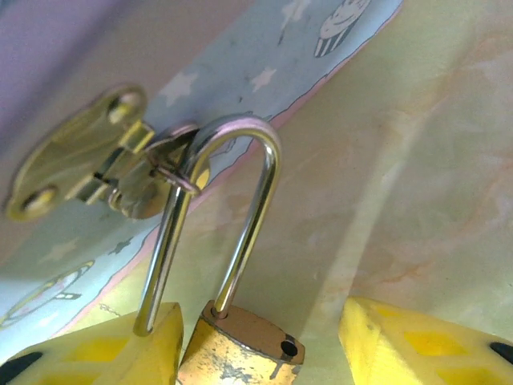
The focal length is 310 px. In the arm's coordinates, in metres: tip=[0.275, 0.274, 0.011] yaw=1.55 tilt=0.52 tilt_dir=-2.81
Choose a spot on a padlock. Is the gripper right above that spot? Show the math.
Padlock: pixel (236, 346)
Going straight down, the gripper lands at: (264, 315)
Offset right in the picture ≈ -0.005 m
Offset up in the picture ≈ -0.004 m
Picture right, in the arm's axes = (cos(yaw), sin(yaw)) = (cos(1.55), sin(1.55)) = (0.021, 1.000)
Picture up, in the arm's axes = (-sin(yaw), cos(yaw)) = (-1.000, 0.021)
Move = offset right × picture right + offset up × picture up = -0.005 × (0.021, 1.000) + (-0.004) × (-1.000, 0.021) = (0.004, -0.005) m
New position = tip + move = (0.275, 0.274) + (0.004, -0.005) = (0.279, 0.269) m
Distance to move = √(0.004² + (-0.005)²) = 0.006 m
Lined up (within 0.02 m)? 0.006 < 0.02, so yes
